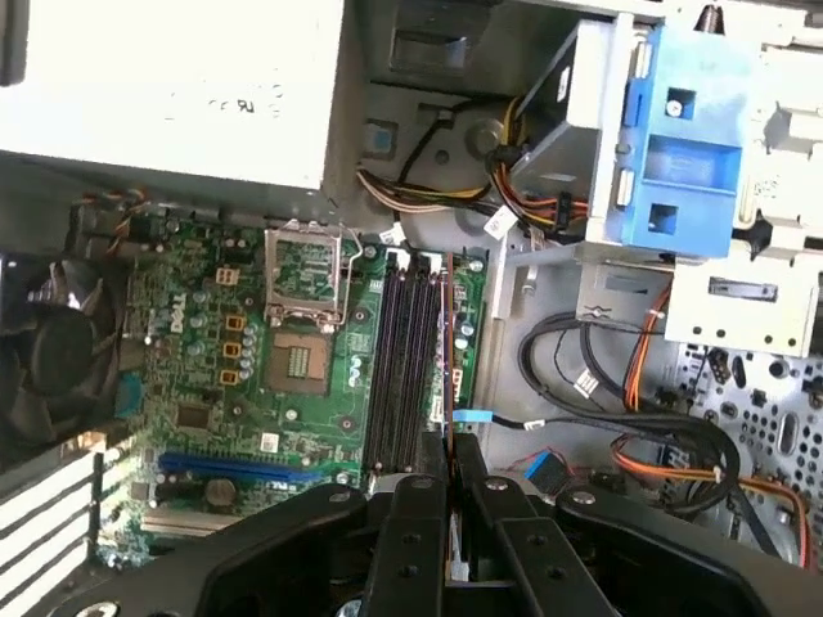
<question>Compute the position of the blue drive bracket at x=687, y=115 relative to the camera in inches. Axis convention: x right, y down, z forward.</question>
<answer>(4.1, -3.0, 7.5)</answer>
